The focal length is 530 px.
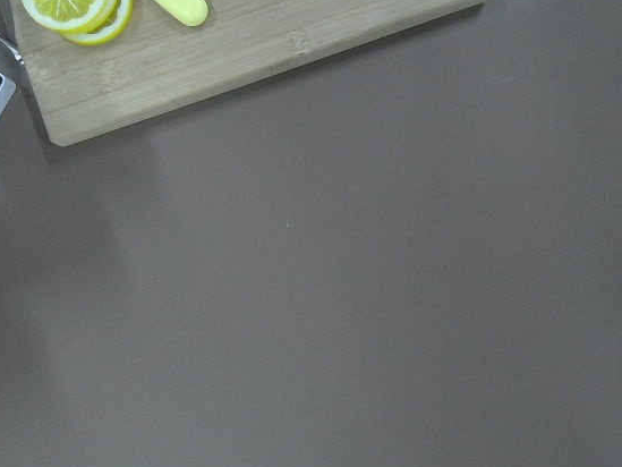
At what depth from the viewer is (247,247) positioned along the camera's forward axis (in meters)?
0.379

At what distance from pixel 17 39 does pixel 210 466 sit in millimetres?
325

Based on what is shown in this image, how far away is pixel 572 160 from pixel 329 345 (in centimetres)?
22.5

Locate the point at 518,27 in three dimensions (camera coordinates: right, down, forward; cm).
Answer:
(15.4, -15.3, 39.0)

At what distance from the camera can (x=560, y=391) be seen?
14.63 inches

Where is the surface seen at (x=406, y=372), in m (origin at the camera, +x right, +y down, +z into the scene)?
(0.068, 0.100, 0.373)

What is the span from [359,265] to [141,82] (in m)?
0.198

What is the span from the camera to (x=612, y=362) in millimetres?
373

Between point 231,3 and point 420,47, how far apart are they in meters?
0.139

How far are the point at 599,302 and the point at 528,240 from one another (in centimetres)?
6.9

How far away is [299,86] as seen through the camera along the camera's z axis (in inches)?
15.26

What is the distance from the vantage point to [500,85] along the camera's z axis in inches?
15.24

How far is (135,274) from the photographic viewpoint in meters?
0.379

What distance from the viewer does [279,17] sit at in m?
0.375

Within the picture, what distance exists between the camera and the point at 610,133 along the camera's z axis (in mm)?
385

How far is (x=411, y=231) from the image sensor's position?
0.380 meters

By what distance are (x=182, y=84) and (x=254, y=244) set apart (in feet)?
0.396

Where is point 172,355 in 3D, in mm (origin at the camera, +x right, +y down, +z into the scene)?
(-98, 86, 374)
